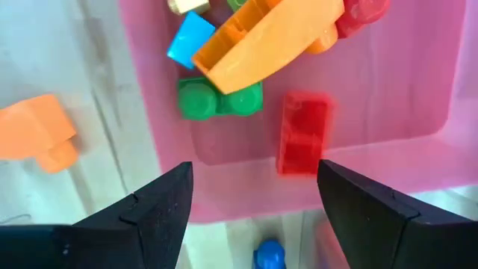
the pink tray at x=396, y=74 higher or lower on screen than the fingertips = higher
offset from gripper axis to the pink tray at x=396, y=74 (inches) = 4.9 to the right, 1.2 up
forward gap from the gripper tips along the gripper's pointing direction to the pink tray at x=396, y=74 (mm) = 116
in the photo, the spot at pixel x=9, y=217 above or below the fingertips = below
